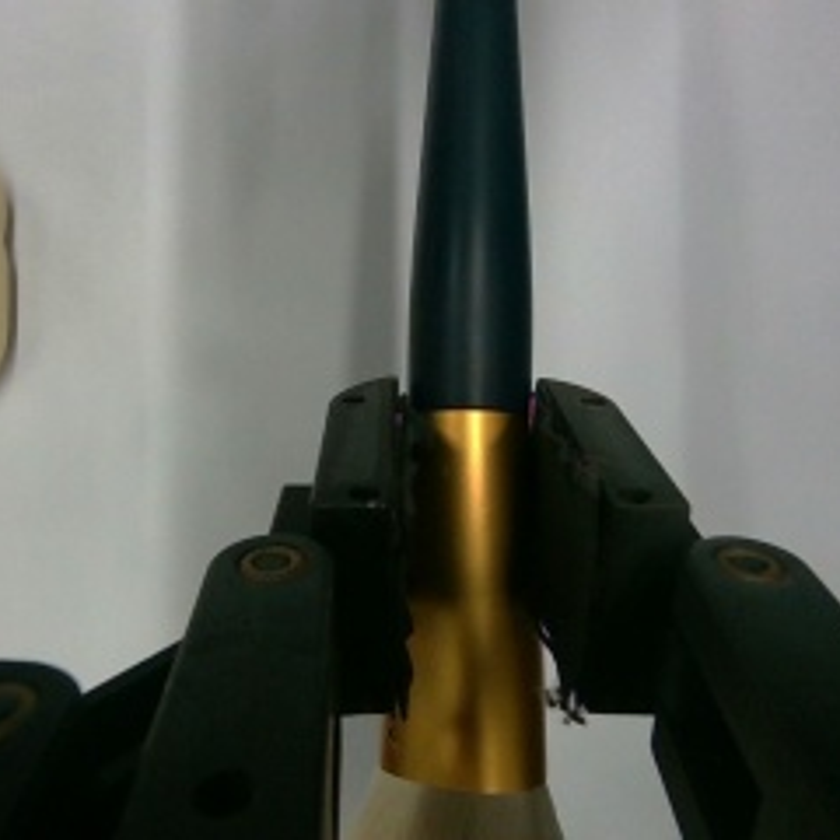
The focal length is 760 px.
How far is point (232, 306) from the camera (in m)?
0.25
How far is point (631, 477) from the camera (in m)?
0.07
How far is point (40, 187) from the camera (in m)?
0.26
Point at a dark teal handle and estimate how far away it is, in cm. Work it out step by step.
Position in the image: (467, 211)
Opposite edges: (418, 206), (526, 206)
Span in the image = 526 - 418 = 108 px
Real span ≈ 1.3 cm
Distance = focal length · real span / span in the image = 760 · 1.3 / 108 = 9.1 cm
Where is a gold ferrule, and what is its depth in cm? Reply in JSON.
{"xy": [463, 579], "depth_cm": 8.3}
